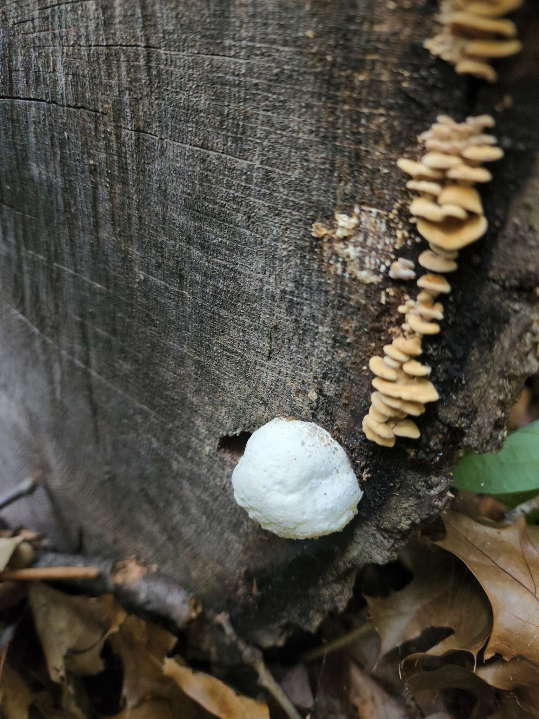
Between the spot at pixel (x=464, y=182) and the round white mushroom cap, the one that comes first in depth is the spot at pixel (x=464, y=182).
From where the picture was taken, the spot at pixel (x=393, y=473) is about 10 in away.
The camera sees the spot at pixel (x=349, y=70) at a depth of 8 in.
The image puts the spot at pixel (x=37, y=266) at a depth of 14 in.
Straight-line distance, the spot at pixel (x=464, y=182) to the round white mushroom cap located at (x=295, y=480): 5 in.
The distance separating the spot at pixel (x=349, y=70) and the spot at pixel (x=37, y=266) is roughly 8 in.
